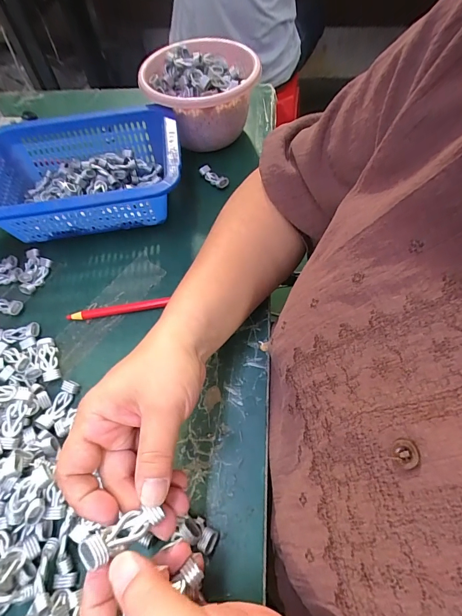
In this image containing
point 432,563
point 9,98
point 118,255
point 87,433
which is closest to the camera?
point 432,563

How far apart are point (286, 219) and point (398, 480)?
215 millimetres

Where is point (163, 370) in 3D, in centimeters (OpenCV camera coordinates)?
(-4.1, 3.8, 21.1)

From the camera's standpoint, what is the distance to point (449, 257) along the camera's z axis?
170mm

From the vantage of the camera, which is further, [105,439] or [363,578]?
[105,439]

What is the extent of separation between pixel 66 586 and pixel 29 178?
1.374ft

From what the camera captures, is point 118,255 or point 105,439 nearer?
point 105,439

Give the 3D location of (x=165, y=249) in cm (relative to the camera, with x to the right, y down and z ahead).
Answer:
(-7.3, -6.5, 39.0)

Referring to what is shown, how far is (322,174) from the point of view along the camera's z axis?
0.265 metres

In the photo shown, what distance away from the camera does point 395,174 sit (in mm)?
200

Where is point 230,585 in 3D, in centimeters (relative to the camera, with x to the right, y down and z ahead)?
(-0.1, 19.0, 23.9)

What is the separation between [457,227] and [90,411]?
0.217 meters

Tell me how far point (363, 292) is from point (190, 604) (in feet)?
0.574

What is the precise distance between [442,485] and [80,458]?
0.591 feet

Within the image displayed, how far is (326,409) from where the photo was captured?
195mm

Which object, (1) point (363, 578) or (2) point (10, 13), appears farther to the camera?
(2) point (10, 13)

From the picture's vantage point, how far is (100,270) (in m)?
0.383

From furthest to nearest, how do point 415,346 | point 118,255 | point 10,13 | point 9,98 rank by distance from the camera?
point 10,13, point 9,98, point 118,255, point 415,346

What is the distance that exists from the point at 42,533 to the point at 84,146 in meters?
0.397

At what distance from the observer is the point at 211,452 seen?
28.0 cm

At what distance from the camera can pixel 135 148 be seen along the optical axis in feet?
1.408

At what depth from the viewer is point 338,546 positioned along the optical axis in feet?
0.565

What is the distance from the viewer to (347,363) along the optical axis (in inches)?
7.56
